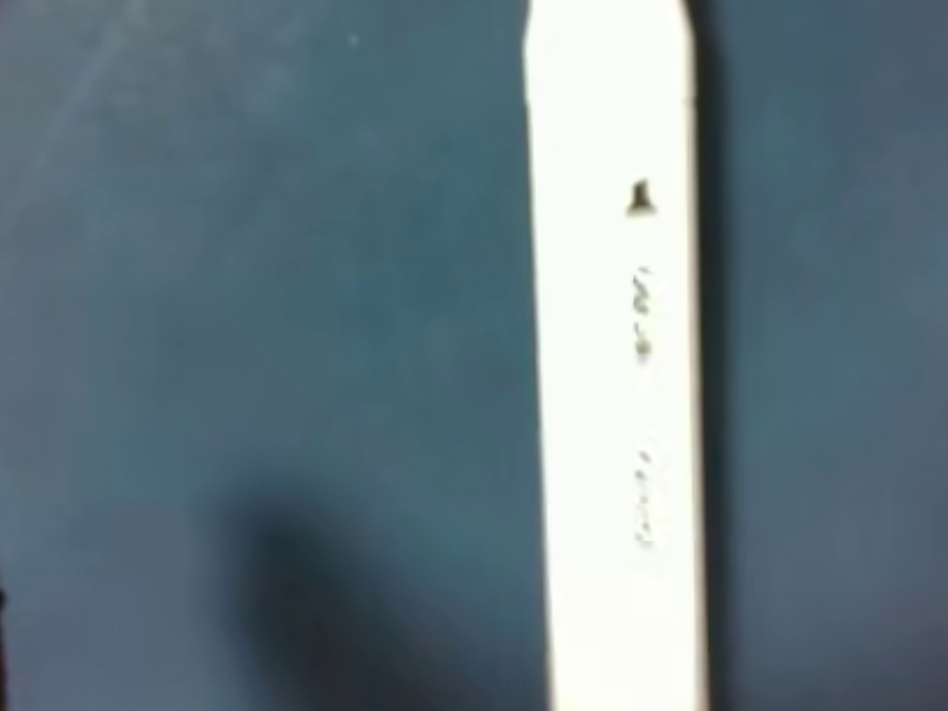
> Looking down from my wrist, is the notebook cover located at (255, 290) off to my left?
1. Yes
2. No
1.
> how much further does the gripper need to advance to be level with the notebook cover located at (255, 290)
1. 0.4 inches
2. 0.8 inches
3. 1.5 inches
3.
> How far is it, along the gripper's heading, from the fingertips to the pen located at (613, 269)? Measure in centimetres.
2.0 centimetres
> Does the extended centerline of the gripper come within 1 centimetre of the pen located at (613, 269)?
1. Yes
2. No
2.
